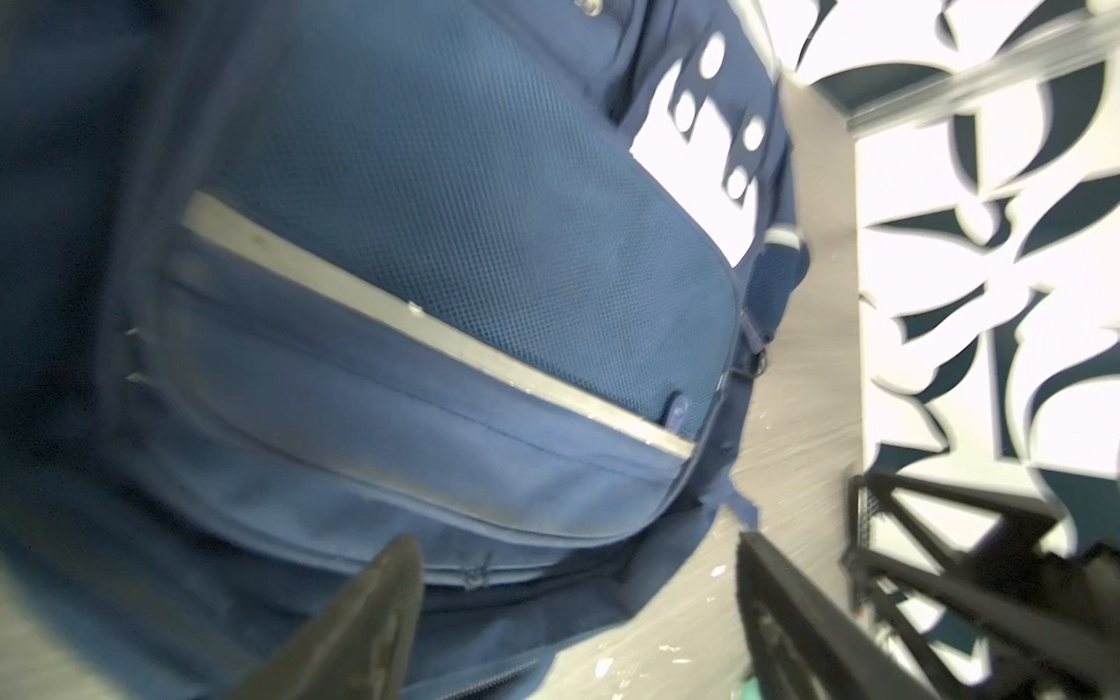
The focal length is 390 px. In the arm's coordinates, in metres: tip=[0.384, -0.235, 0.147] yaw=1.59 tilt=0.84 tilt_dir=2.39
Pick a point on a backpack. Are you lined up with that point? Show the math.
Backpack: pixel (461, 258)
Where the gripper would land, going straight down: (467, 500)
Gap right in the image ~ -0.010 m
Gap up in the image ~ 0.079 m
Image right, in the arm's axes = (cos(yaw), sin(yaw)) = (cos(1.59), sin(1.59)) = (-0.019, 1.000)
Image up, in the arm's axes = (-sin(yaw), cos(yaw)) = (-1.000, -0.019)
Move = gap right * image right + gap up * image up = -0.010 * (-0.019, 1.000) + 0.079 * (-1.000, -0.019) = (-0.079, -0.012) m
New position = tip + move = (0.384, -0.235) + (-0.079, -0.012) = (0.305, -0.247) m
Length of the move = sqrt((-0.079)**2 + (-0.012)**2) = 0.080 m
Lined up (within 0.02 m)? 0.080 >= 0.02, so no
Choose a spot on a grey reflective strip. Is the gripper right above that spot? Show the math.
Grey reflective strip: pixel (212, 220)
Where the gripper would land, going straight down: (467, 500)
Gap right in the image ~ -0.073 m
Gap up in the image ~ 0.079 m
Image right, in the arm's axes = (cos(yaw), sin(yaw)) = (cos(1.59), sin(1.59)) = (-0.019, 1.000)
Image up, in the arm's axes = (-sin(yaw), cos(yaw)) = (-1.000, -0.019)
Move = gap right * image right + gap up * image up = -0.073 * (-0.019, 1.000) + 0.079 * (-1.000, -0.019) = (-0.078, -0.075) m
New position = tip + move = (0.384, -0.235) + (-0.078, -0.075) = (0.306, -0.310) m
Length of the move = sqrt((-0.078)**2 + (-0.075)**2) = 0.108 m
Lined up (within 0.02 m)? 0.108 >= 0.02, so no
